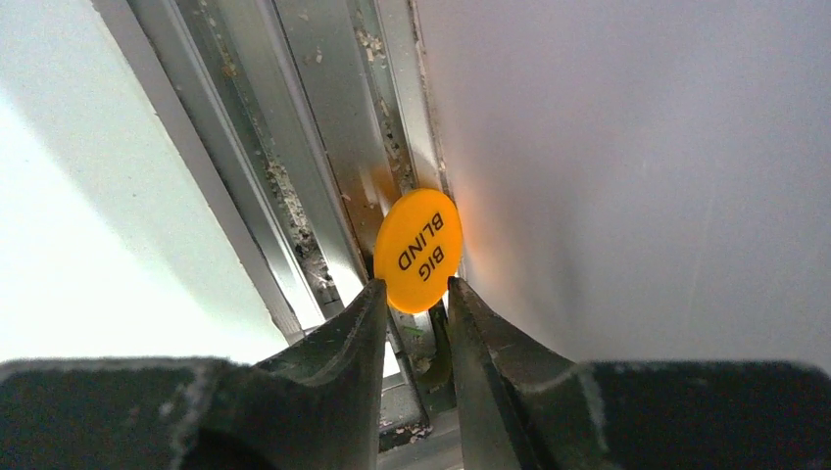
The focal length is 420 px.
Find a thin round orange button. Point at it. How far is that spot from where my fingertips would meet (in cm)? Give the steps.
Where the fingertips would meet: at (417, 285), depth ≈ 14.9 cm
Thin round orange button: at (419, 235), depth ≈ 16.1 cm
Ahead = object depth - fingertip depth = 16.1 - 14.9 = 1.2 cm
Right of the fingertips ≈ 0.1 cm
Down from the fingertips ≈ -1.8 cm
Straight-line distance = √(ahead² + right² + down²) = √(1.2² + 0.1² + (-1.8)²) = 2.2 cm
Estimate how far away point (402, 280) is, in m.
0.157
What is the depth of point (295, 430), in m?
0.046
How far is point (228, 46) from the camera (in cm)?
10.6
